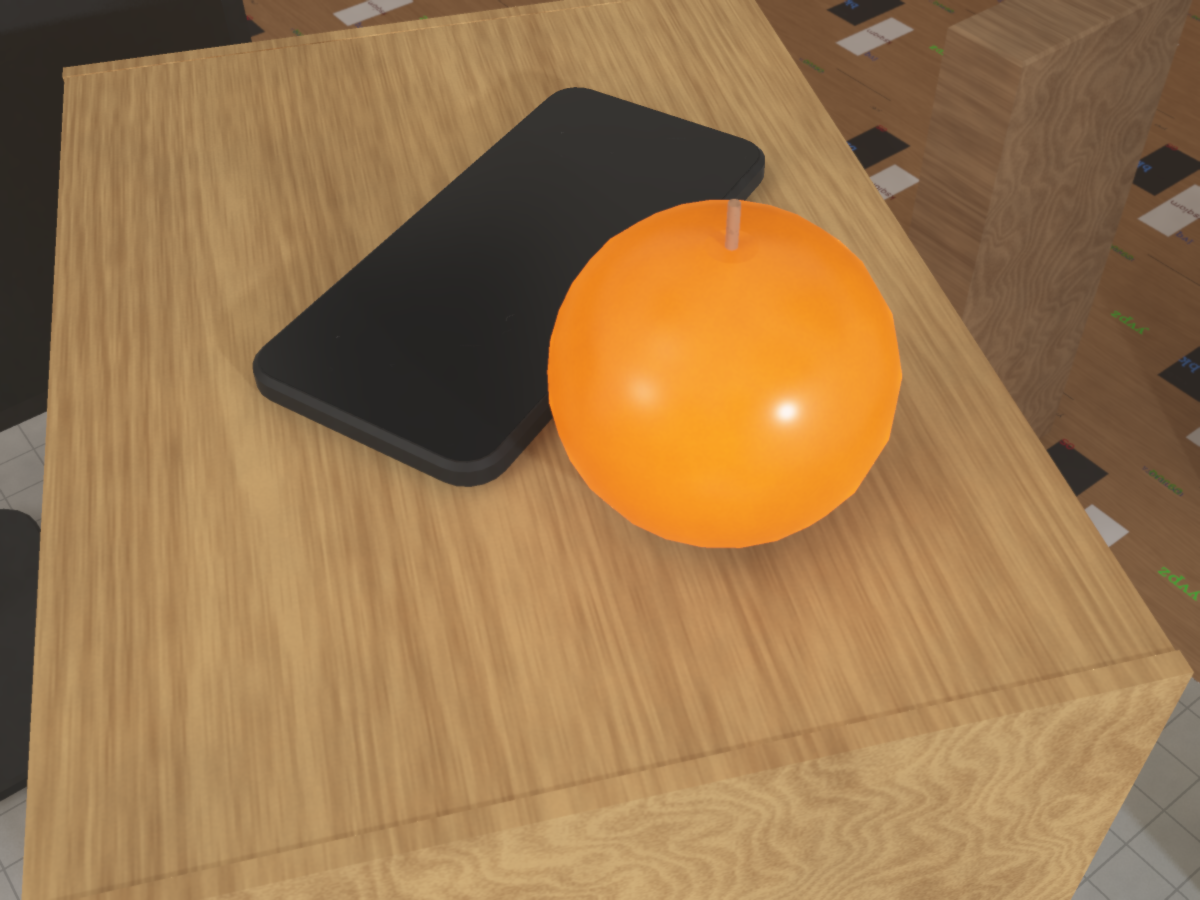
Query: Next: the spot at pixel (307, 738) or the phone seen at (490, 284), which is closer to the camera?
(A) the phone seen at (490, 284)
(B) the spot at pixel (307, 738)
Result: B
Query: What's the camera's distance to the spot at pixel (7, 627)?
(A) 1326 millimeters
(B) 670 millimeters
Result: B
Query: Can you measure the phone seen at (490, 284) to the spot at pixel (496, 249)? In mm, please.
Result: 14 millimeters
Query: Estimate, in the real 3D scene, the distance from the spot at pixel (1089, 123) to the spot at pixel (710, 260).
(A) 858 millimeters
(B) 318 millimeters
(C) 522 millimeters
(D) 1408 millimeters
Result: D
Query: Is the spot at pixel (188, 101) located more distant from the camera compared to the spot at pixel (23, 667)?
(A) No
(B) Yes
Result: A
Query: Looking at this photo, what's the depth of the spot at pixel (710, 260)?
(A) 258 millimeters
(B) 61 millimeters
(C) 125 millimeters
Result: A
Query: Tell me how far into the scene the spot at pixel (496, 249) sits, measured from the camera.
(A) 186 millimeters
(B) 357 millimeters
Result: B
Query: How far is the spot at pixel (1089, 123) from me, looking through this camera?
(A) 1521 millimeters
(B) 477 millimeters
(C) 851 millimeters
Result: A
